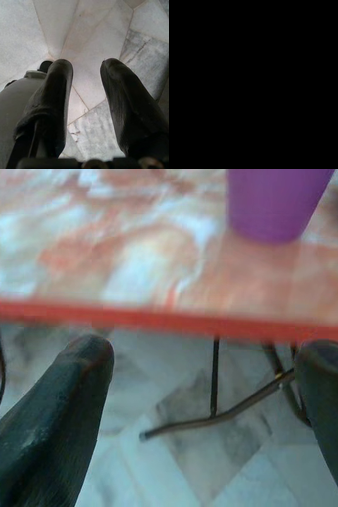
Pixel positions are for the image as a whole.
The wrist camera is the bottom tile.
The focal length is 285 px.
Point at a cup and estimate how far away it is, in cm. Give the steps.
Pixel: (277, 201)
Opposite edges: (228, 206), (316, 206)
Apparent size = 316 - 228 = 88 px
Real size: about 5.6 cm
Depth = focal length * real size / apparent size = 285 * 5.6 / 88 = 18.1 cm
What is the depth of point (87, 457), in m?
0.07
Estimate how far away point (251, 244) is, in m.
0.20
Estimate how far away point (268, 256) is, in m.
0.19
